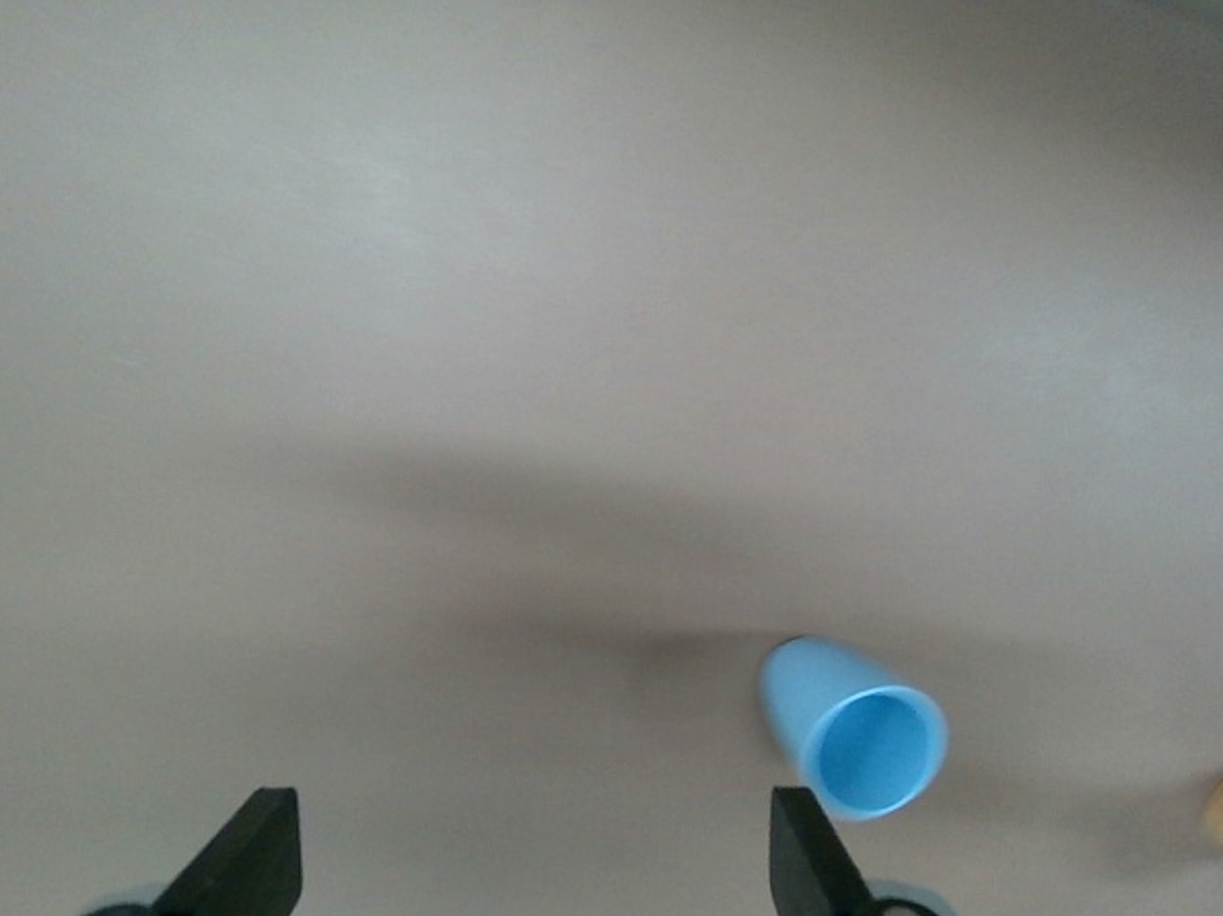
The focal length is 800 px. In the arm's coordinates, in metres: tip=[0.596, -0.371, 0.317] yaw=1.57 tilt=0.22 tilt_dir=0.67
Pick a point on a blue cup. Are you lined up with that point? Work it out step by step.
Blue cup: at (884, 766)
Where the gripper would land: (493, 470)
Gap right in the picture ≈ 0.219 m
Gap up in the picture ≈ -0.173 m
Picture right, in the arm's axes = (cos(yaw), sin(yaw)) = (cos(1.57), sin(1.57)) = (0.001, 1.000)
Picture up, in the arm's axes = (-sin(yaw), cos(yaw)) = (-1.000, 0.001)
Move = gap right × picture right + gap up × picture up = 0.219 × (0.001, 1.000) + (-0.173) × (-1.000, 0.001) = (0.173, 0.219) m
New position = tip + move = (0.596, -0.371) + (0.173, 0.219) = (0.769, -0.152) m
Length of the move = √(0.173² + 0.219²) = 0.279 m
Lined up (within 0.02 m)? 0.279 ≥ 0.02, so no
